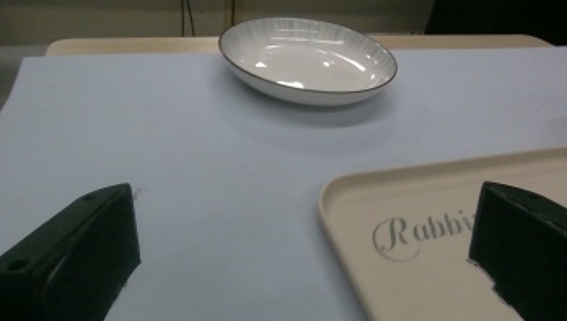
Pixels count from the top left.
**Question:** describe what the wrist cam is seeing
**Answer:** A shallow, glossy white dish with a dark rim sits toward the back of a table with a pale bluish-white covering. A cream tray with grey lettering is at the lower right, partly cut off by the frame. Two dark gripper fingers show at the left and right edges.

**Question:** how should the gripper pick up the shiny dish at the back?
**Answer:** Grip it gently by the rim and keep it level, since it looks glossy and could slip or chip.

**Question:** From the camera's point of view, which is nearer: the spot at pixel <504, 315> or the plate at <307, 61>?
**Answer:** the spot at pixel <504, 315>

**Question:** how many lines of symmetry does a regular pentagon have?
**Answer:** It has five, each running from a vertex to the midpoint of the opposite side.

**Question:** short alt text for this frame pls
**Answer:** Gripper view of a tabletop with tableware

